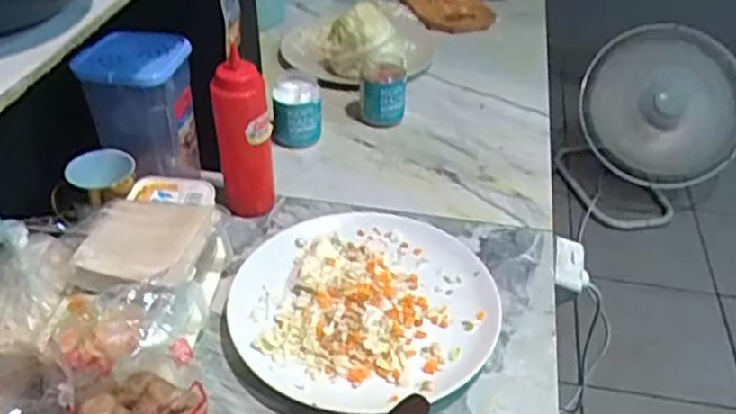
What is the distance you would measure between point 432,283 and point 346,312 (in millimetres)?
117

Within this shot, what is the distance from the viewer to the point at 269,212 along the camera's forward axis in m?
0.867

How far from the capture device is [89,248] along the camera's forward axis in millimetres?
620

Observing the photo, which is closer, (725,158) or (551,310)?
(551,310)

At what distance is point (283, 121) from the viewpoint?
951mm

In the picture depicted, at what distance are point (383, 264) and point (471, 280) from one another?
0.318 ft

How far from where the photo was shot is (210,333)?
2.331ft

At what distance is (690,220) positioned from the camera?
7.666 feet

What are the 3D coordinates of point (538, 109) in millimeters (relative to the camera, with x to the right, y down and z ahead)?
(261, -149, 1085)

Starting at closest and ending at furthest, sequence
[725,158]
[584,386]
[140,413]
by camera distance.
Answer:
[140,413] → [584,386] → [725,158]

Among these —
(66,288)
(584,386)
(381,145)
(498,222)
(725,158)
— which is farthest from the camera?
(725,158)

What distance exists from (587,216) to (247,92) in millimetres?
1782

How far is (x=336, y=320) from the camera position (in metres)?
0.685

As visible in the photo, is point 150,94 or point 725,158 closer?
point 150,94

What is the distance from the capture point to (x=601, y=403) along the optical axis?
1711 millimetres

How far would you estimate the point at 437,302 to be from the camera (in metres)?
0.736

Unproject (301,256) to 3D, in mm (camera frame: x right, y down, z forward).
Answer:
(-72, 54, 776)

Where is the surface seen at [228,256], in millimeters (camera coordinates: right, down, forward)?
(-150, 53, 765)

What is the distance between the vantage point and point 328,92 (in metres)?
1.090

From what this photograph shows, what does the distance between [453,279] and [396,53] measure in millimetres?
437

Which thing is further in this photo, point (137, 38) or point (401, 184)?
point (401, 184)

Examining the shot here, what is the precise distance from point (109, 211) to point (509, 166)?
0.532 m

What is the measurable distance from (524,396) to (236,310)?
28.7 centimetres
